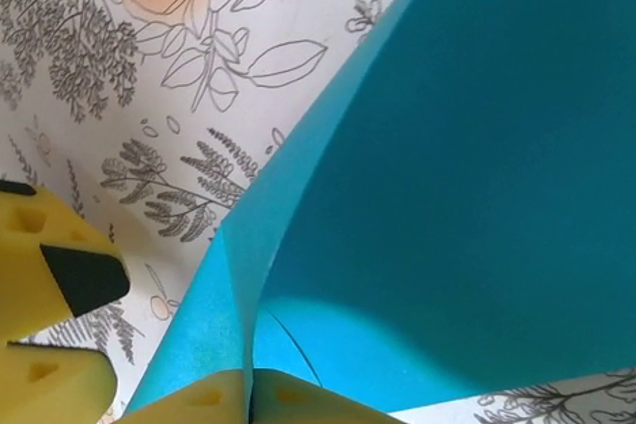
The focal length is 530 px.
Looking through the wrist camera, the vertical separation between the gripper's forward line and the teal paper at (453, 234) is 31mm up.
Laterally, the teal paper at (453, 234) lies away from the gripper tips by 32mm to the right.
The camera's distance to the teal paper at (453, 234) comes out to 83mm.
